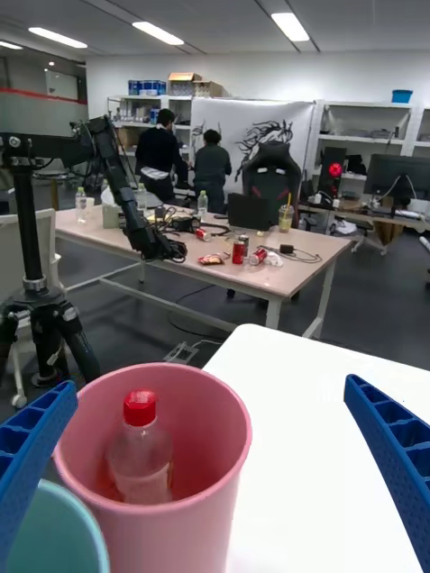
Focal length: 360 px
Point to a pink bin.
(x=193, y=503)
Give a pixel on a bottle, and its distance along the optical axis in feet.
(x=141, y=453), 1.1ft
